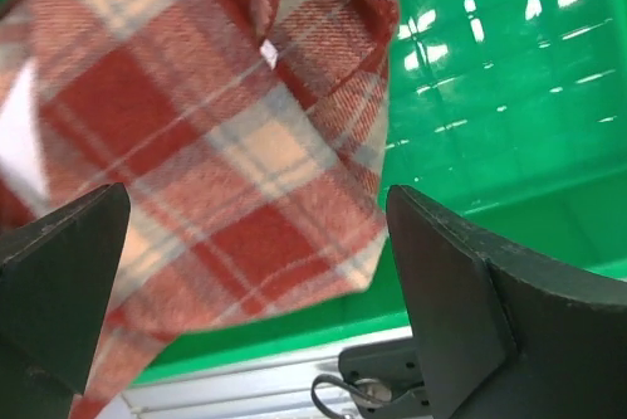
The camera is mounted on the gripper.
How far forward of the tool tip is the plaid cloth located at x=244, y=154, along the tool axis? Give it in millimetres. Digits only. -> 44
